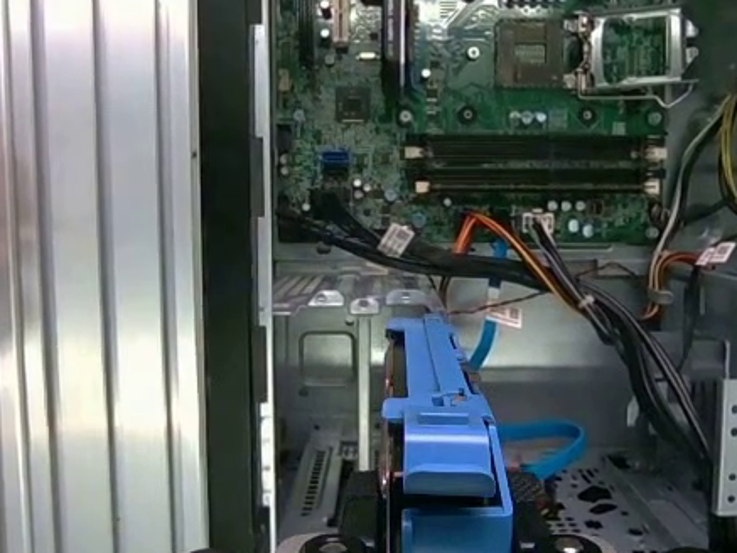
Work out how far pixel (x=591, y=154) is from pixel (x=83, y=221). In millimeters, please.
330 millimeters
Work out how far pixel (x=623, y=96) is from pixel (x=597, y=228). In millimeters, please.
83 millimeters
Work out how far pixel (x=371, y=66) is from pixel (x=398, y=516). In millimeters, please.
325 millimeters
From the viewpoint of this shot, is pixel (x=591, y=154) under 990 millimeters away?
yes
Pixel (x=597, y=228) vs pixel (x=398, y=516), which is nearer the lens?
pixel (x=398, y=516)
